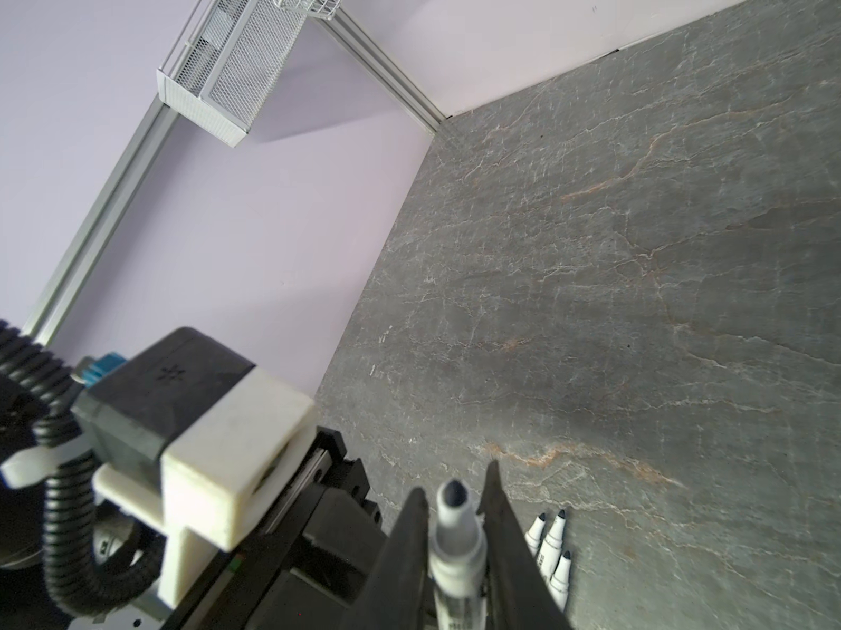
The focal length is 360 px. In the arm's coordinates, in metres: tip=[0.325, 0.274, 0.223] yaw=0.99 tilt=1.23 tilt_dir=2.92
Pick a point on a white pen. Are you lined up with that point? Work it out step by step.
White pen: pixel (548, 556)
Going straight down, the gripper lands at: (693, 542)
Gap right in the image ≈ -0.095 m
Gap up in the image ≈ -0.004 m
Image right, in the arm's axes = (cos(yaw), sin(yaw)) = (cos(0.99), sin(0.99)) = (0.549, 0.836)
Image up, in the arm's axes = (-sin(yaw), cos(yaw)) = (-0.836, 0.549)
Move = gap right * image right + gap up * image up = -0.095 * (0.549, 0.836) + (-0.004) * (-0.836, 0.549) = (-0.049, -0.082) m
Target = tip + move = (0.325, 0.274) + (-0.049, -0.082) = (0.276, 0.192) m
Length of the move = sqrt((-0.049)^2 + (-0.082)^2) = 0.096 m
Lined up (within 0.02 m)? 0.096 >= 0.02, so no
